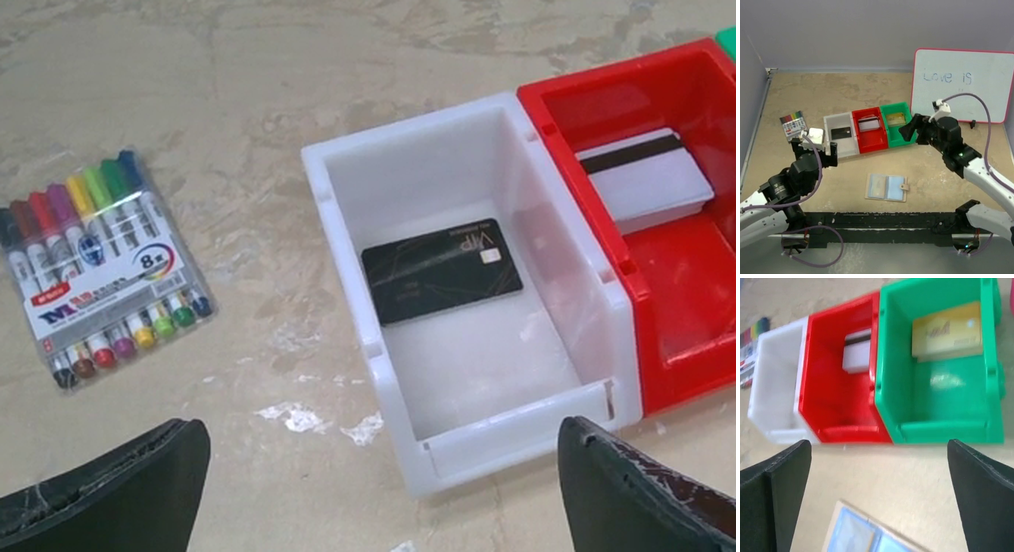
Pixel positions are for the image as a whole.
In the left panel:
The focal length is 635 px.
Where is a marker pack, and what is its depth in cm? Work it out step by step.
Pixel: (96, 268)
Endpoints: (23, 304), (176, 227)
Span in the image = sqrt((176 - 23)**2 + (304 - 227)**2) = 171 px
Actual span ~ 9.9 cm
Distance = focal length * actual span / span in the image = 635 * 9.9 / 171 = 36.8 cm
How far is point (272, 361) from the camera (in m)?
0.36
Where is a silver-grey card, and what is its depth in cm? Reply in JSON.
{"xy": [648, 177], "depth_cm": 38.1}
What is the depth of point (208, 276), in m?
0.39
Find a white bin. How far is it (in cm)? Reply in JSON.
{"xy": [346, 246], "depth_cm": 30.1}
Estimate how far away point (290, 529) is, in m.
0.32
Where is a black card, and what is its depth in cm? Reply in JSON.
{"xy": [440, 268], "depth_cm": 37.9}
